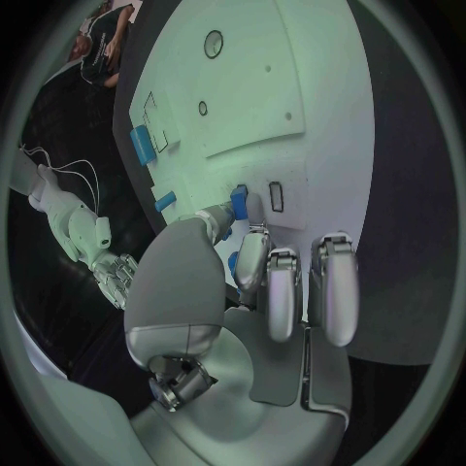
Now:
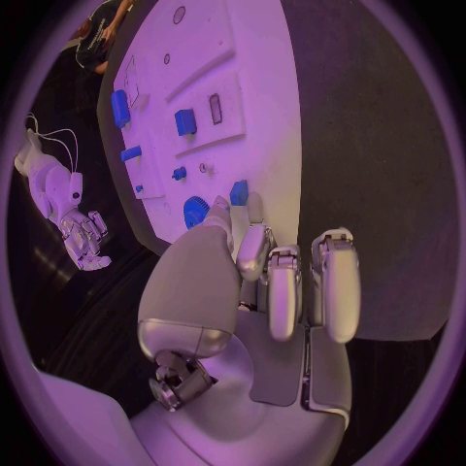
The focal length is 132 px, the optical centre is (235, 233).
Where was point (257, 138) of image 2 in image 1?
[317, 231]
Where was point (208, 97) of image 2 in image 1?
[267, 179]
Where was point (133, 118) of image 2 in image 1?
[161, 159]
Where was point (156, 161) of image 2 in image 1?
[194, 209]
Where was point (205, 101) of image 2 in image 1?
[263, 182]
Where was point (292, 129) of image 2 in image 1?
[351, 232]
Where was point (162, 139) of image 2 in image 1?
[202, 192]
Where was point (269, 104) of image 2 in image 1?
[335, 205]
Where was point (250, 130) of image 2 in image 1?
[311, 223]
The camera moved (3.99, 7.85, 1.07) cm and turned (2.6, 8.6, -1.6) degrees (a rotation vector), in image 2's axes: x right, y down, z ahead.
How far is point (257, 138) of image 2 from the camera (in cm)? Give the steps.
Same point in image 1: (317, 231)
Lens distortion: too large to triangulate
Estimated depth ≈ 11.3 cm
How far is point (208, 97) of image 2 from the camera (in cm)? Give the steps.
Same point in image 1: (267, 179)
Lens distortion: too large to triangulate
Estimated depth ≈ 10.7 cm
